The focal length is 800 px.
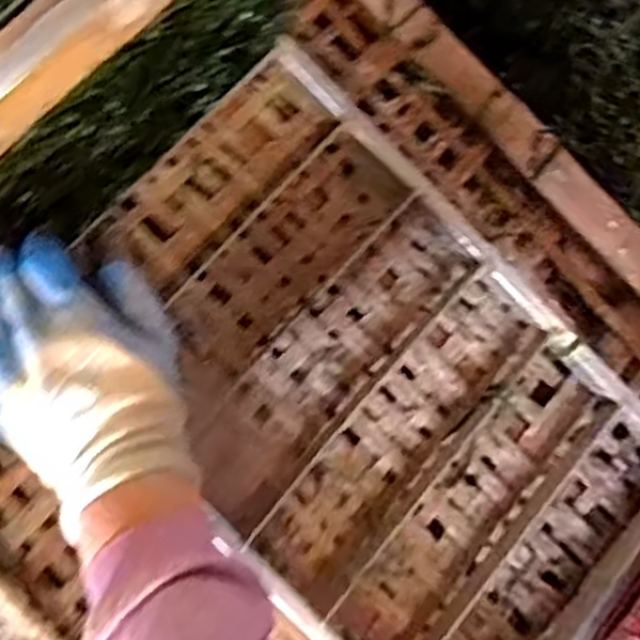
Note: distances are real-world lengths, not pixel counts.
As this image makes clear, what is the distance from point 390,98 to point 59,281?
26.5 centimetres

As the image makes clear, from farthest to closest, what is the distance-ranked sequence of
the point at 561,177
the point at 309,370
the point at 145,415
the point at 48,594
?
the point at 561,177 → the point at 309,370 → the point at 48,594 → the point at 145,415

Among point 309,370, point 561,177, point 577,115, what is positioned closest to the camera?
point 309,370

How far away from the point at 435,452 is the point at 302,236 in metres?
0.161

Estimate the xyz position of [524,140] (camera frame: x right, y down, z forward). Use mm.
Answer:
(138, -125, 563)

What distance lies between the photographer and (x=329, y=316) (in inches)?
20.46

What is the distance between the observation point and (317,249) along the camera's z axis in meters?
0.518

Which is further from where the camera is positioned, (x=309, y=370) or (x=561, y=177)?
(x=561, y=177)

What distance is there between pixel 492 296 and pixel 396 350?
78mm

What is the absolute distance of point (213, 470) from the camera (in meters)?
0.482

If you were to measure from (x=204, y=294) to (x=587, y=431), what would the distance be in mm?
275

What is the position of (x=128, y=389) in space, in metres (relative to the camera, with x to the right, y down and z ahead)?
(-0.099, 0.035, 0.414)

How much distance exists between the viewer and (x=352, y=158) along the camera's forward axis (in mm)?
532

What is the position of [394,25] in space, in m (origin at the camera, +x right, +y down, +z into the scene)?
(0.051, -0.202, 0.539)

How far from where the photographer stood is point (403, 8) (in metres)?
0.537

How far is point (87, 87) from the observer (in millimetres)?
450

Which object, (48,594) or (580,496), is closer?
(48,594)

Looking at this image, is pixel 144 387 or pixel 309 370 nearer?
pixel 144 387

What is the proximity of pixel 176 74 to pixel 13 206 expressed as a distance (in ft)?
0.414

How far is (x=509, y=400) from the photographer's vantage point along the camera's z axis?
556mm

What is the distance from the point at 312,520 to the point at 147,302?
0.169m

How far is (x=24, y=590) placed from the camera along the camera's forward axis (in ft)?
1.498

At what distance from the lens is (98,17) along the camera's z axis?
0.446m
